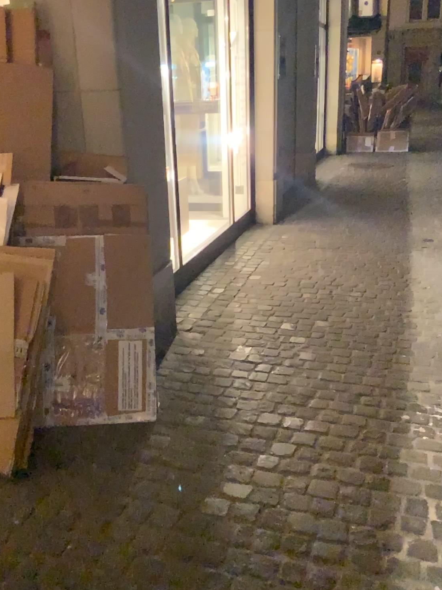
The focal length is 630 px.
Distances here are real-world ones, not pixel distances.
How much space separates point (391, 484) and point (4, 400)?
143 cm

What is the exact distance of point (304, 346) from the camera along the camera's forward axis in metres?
3.45

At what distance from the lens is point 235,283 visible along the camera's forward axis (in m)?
4.56

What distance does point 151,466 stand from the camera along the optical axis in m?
2.38

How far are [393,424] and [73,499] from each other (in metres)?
1.33

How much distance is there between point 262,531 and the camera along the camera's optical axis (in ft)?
6.64

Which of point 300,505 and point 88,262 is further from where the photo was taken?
point 88,262

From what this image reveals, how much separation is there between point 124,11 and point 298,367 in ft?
6.04

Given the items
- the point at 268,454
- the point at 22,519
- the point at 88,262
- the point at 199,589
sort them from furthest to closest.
1. the point at 88,262
2. the point at 268,454
3. the point at 22,519
4. the point at 199,589

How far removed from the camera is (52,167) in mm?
2861

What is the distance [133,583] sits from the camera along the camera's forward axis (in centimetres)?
182

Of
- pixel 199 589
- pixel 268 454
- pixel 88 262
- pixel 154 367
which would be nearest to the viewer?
pixel 199 589

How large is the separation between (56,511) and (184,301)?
223 centimetres

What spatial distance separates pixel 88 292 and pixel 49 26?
1180mm

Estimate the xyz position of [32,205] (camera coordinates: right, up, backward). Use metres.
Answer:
(-0.81, 0.38, -2.72)

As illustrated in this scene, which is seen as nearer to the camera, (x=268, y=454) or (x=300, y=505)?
(x=300, y=505)

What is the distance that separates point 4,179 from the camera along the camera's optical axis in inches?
103

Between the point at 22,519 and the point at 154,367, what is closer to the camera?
the point at 22,519

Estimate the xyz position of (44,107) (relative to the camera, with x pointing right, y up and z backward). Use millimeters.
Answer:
(-775, 821, -2776)

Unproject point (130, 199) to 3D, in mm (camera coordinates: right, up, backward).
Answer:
(-395, 415, -2770)

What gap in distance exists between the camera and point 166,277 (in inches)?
137

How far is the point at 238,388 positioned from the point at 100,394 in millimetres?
669

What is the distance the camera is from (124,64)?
9.28 ft
